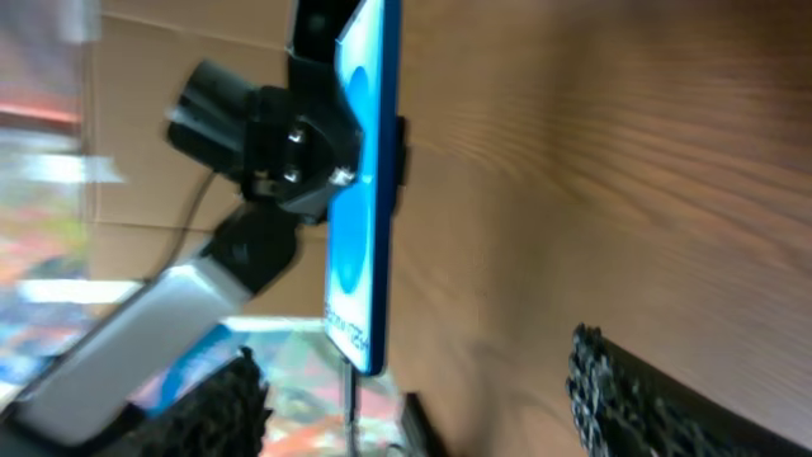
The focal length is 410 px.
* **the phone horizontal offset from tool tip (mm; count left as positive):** 14
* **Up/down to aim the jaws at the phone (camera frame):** up
